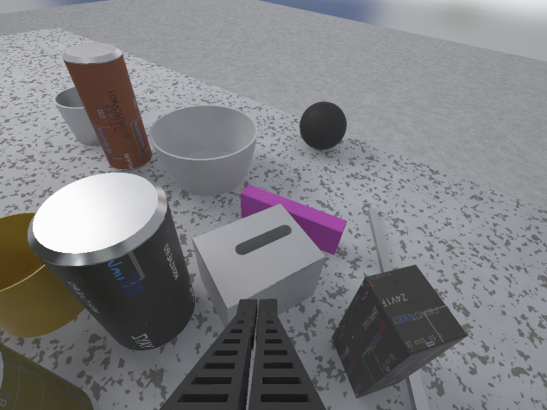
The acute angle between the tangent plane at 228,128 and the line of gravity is 13°.
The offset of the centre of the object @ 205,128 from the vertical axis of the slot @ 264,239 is 17 centimeters.
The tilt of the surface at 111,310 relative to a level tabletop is 90°.
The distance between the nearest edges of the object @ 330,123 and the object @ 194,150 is 8 centimeters.
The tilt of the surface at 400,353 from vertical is 0°.
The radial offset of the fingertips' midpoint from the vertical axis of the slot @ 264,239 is 7 centimeters.
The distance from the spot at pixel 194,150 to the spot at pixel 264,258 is 24 centimeters.
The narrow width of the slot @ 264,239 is 1 centimeter.
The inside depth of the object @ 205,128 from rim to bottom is 6 centimeters.
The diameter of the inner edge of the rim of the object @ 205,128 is 12 centimeters.
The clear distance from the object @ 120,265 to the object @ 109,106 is 16 centimeters.
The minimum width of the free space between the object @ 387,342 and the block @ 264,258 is 4 centimeters.
